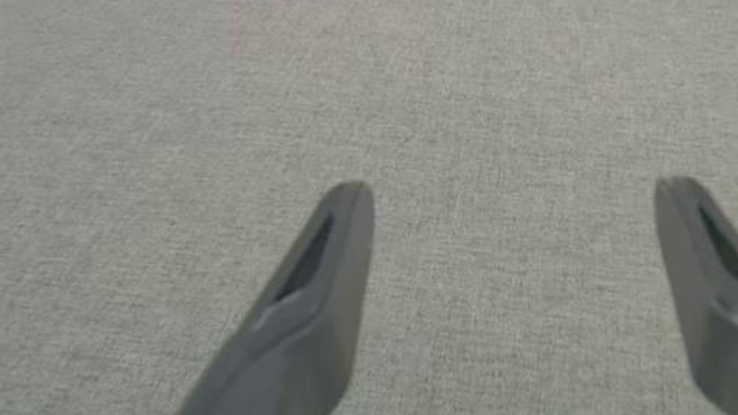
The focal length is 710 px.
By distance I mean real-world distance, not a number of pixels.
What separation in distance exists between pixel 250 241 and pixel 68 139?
90mm

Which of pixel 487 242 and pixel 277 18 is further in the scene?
pixel 277 18

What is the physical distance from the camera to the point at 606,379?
0.20 meters

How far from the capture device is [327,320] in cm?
8.9

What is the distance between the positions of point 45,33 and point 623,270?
0.27 meters

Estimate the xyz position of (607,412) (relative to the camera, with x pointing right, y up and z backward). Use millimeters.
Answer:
(65, -57, -196)

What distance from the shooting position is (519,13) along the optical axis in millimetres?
331

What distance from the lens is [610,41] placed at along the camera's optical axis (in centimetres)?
30.9

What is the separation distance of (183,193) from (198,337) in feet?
0.19

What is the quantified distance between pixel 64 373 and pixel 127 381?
18mm

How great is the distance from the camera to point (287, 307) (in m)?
0.09

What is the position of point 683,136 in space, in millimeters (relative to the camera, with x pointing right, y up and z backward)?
(121, 26, -259)

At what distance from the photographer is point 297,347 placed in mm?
85

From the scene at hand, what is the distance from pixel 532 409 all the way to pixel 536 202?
0.238 feet

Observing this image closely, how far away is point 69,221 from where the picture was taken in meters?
0.26

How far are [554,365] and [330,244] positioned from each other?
0.13m

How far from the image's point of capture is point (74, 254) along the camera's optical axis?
246 millimetres

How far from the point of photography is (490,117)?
0.900 ft

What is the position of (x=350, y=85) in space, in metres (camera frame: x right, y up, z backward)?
(-0.008, 0.050, -0.295)
